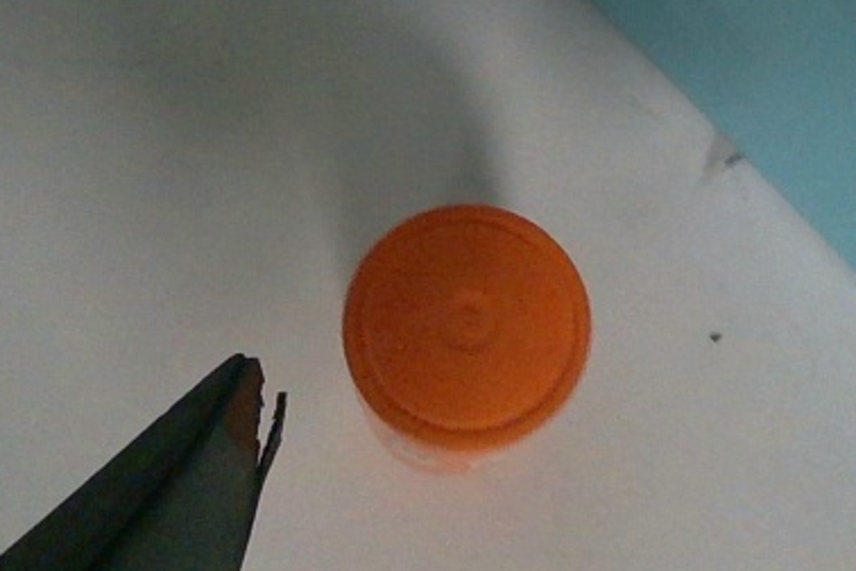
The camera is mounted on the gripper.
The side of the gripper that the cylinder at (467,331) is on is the left.
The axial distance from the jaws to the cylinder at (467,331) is 5.0 cm.
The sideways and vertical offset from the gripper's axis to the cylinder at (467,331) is 1.7 cm left and 3.9 cm down.
